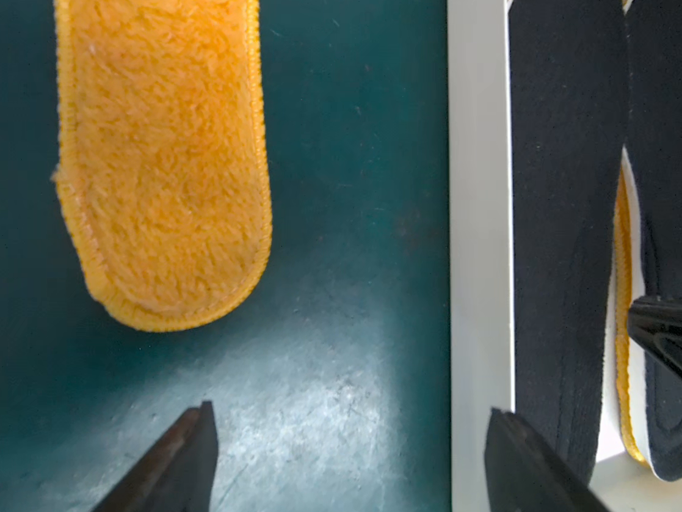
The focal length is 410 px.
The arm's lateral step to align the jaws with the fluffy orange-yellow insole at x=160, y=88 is 5.8 centimeters left.
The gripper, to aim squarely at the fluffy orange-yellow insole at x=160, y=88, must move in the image up.
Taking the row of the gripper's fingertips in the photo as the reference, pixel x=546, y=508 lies below it.
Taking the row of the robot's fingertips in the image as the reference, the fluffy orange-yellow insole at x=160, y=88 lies above it.
